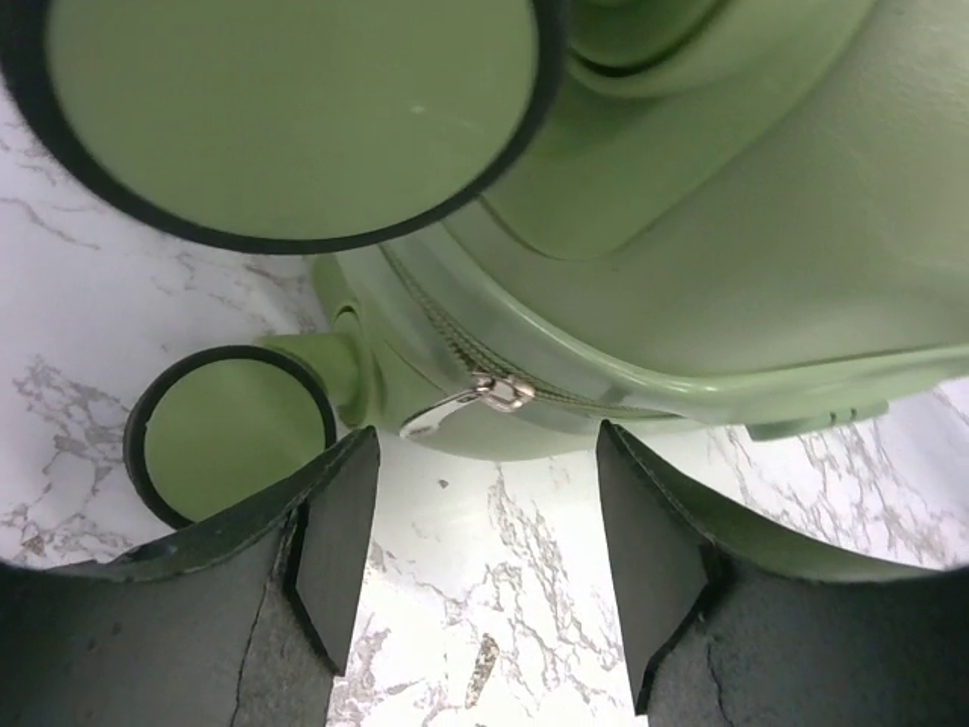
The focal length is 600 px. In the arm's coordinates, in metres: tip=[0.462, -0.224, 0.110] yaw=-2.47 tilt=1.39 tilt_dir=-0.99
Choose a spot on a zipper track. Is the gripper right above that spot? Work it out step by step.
Zipper track: pixel (470, 352)
Going straight down, the gripper lands at: (377, 521)
Gap right in the image: about -0.012 m (measured in the arm's xy plane; from this camera angle, the point appears right of the landing spot)
Gap up in the image: about 0.014 m
Image right, in the arm's axes = (cos(yaw), sin(yaw)) = (cos(-2.47), sin(-2.47)) = (-0.783, -0.622)
Image up, in the arm's axes = (-sin(yaw), cos(yaw)) = (0.622, -0.783)
Move = gap right * image right + gap up * image up = -0.012 * (-0.783, -0.622) + 0.014 * (0.622, -0.783) = (0.018, -0.003) m
New position = tip + move = (0.462, -0.224) + (0.018, -0.003) = (0.480, -0.227) m
Length of the move = sqrt(0.018^2 + (-0.003)^2) = 0.018 m
Lined up (within 0.02 m)? 0.018 < 0.02, so yes
